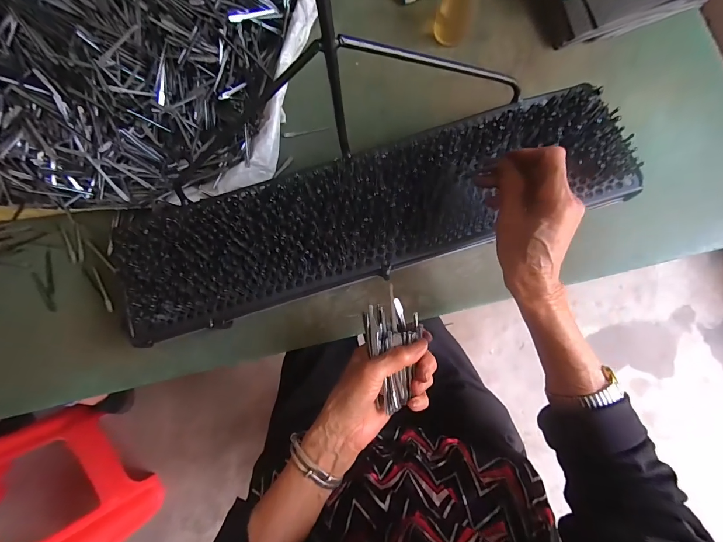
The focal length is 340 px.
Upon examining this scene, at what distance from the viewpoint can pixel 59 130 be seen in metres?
0.414

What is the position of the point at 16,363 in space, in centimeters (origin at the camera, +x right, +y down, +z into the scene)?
(-48.3, 13.0, 47.2)

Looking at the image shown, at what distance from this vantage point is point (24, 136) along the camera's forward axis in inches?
15.83

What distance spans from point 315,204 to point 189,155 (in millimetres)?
231

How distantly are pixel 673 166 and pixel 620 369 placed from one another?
75.0cm

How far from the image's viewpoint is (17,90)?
0.395 m

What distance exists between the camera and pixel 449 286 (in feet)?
1.453

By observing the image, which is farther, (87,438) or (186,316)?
(87,438)

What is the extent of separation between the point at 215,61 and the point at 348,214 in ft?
0.986

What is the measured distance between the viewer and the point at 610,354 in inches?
38.85

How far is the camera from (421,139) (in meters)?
0.390

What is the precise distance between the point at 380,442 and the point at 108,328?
0.397 meters

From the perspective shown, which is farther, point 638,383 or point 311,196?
point 638,383

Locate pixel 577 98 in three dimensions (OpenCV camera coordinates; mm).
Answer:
(251, -200, 393)

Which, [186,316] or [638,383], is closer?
[186,316]

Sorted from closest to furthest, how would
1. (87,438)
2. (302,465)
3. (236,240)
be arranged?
(302,465) → (236,240) → (87,438)

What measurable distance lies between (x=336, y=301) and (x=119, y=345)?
301 millimetres

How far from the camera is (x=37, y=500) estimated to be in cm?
105.8

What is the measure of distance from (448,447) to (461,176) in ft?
1.016

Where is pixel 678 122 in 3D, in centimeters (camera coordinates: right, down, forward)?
(43.0, -20.1, 45.8)

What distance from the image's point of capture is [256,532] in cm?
29.6

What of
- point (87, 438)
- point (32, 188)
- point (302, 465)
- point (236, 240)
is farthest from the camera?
point (87, 438)

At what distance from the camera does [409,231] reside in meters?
0.370
